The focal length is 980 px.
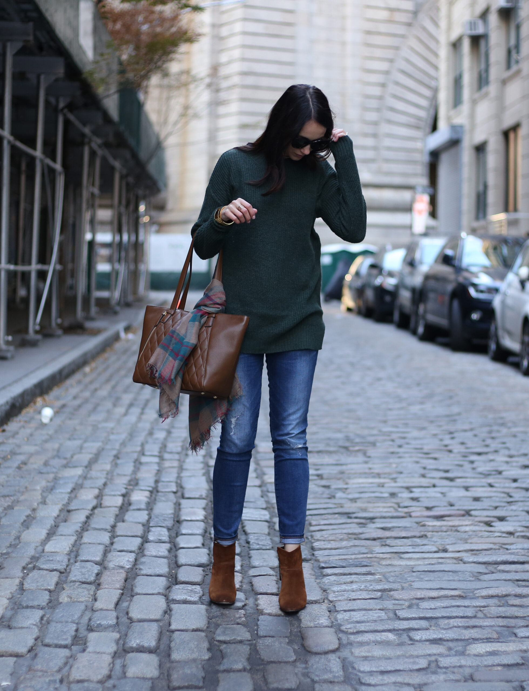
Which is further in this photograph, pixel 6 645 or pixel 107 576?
pixel 107 576

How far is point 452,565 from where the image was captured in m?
4.03

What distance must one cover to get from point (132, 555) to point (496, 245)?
1150cm

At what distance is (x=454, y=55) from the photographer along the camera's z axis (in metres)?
31.5

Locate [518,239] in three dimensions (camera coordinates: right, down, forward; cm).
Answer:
(385, -161, 1477)

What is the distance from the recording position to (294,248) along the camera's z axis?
3453mm

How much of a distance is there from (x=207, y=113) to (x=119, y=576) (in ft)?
133

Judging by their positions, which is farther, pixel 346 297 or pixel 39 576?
pixel 346 297

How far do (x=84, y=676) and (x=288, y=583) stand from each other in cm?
86

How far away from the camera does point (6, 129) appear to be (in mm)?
9562

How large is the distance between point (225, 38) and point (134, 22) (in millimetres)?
25547

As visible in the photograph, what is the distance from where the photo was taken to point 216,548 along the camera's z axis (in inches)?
140

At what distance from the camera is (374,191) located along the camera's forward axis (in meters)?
44.5

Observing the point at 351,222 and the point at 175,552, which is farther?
the point at 175,552

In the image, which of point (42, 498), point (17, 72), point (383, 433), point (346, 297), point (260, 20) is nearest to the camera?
point (42, 498)

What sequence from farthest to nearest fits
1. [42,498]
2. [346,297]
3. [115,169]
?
[346,297] → [115,169] → [42,498]

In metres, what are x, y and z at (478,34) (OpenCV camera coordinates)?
(6.12, -8.89, 27.89)

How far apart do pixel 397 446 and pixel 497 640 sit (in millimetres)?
3506

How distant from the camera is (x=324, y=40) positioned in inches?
1732

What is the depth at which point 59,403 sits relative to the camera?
8336 mm

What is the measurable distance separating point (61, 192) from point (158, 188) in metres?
16.0

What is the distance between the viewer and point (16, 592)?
3.60 meters

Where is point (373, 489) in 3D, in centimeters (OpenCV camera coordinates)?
(60, 80, 539)
